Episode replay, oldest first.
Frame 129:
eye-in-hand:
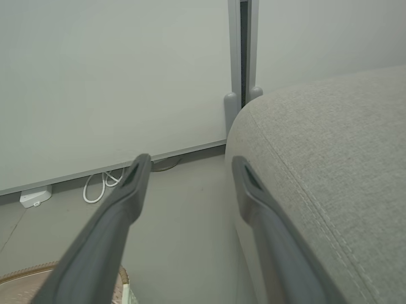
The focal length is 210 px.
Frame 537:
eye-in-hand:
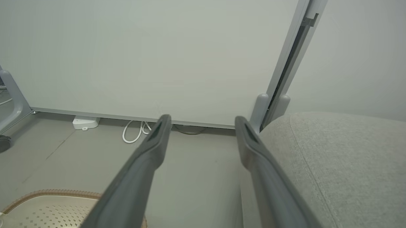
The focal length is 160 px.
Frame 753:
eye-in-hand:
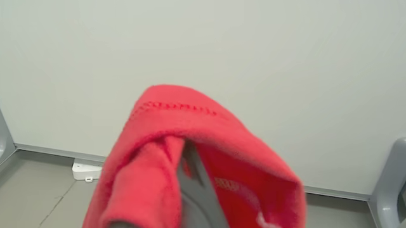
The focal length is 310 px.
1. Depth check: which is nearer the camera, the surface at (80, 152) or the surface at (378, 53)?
the surface at (378, 53)
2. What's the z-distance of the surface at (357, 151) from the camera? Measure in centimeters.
about 65 cm
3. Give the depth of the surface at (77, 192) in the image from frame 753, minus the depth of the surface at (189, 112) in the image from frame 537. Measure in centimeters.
15 cm
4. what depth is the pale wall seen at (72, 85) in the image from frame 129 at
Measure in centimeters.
about 49 cm
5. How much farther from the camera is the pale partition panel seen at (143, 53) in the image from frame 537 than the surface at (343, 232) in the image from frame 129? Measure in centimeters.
34 cm
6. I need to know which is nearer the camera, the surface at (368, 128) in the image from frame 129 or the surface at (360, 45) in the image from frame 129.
the surface at (368, 128) in the image from frame 129
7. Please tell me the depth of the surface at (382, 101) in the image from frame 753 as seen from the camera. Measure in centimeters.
about 58 cm
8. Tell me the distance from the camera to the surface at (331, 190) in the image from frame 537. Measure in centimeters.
about 19 cm
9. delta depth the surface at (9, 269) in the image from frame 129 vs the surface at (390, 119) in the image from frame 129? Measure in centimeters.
about 28 cm
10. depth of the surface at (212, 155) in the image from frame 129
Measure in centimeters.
about 77 cm
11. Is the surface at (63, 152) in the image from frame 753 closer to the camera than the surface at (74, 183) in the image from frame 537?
no
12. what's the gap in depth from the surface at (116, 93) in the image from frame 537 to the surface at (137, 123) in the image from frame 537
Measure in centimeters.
about 16 cm
